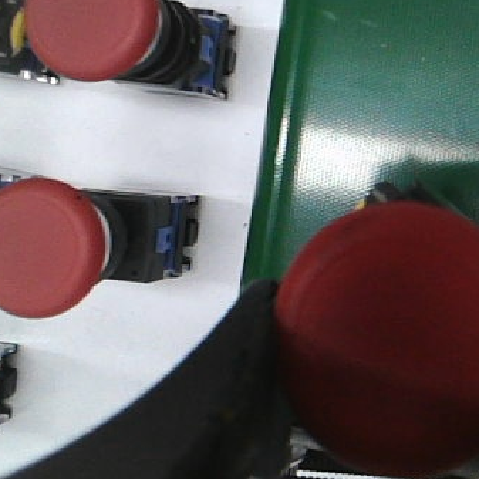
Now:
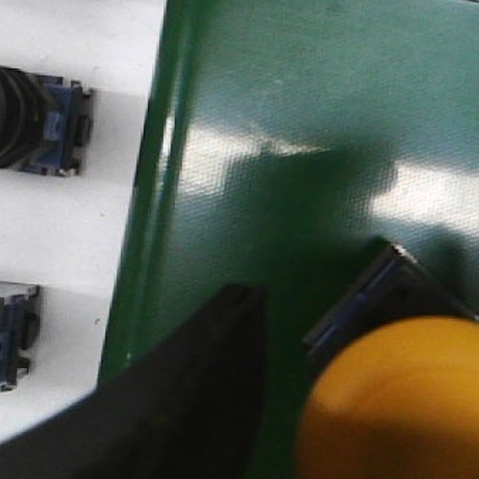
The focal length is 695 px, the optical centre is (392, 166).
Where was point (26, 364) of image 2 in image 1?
[188, 261]
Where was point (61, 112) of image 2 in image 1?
[212, 39]
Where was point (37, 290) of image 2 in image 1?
[196, 198]
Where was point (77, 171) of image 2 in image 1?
[226, 96]
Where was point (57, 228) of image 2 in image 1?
[211, 146]
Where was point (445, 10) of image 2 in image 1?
out of view
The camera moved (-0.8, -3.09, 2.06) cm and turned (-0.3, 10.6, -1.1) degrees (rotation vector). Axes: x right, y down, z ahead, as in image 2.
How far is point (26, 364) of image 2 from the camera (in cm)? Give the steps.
Same point in image 1: (188, 261)
Lens distortion: small
Without the rotation = (188, 261) rotated by (0.3, -10.6, 1.1) degrees = (37, 259)
Disparity in y = 259 - 364 = -105 px
Pixels from centre = 259 - 166 = 93 px
Depth = (focal length * move down - pixels from centre * move ahead) / disparity = (695 * (-3.09) - 93 * 2.06) / (-105) = (-2147.55 - 191.58) / (-105) = -2339.13 / (-105) = 22.3 cm
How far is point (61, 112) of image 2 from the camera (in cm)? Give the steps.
Same point in image 1: (212, 39)
Lens distortion: small
Without the rotation = (212, 39) rotated by (0.3, -10.6, 1.1) degrees = (69, 21)
Disparity in y = 21 - 112 = -91 px
Pixels from centre = 21 - 166 = -145 px
Depth = (focal length * move down - pixels from centre * move ahead) / disparity = (695 * (-3.09) - (-145) * 2.06) / (-91) = (-2147.55 - (-298.7)) / (-91) = -1848.85 / (-91) = 20.3 cm
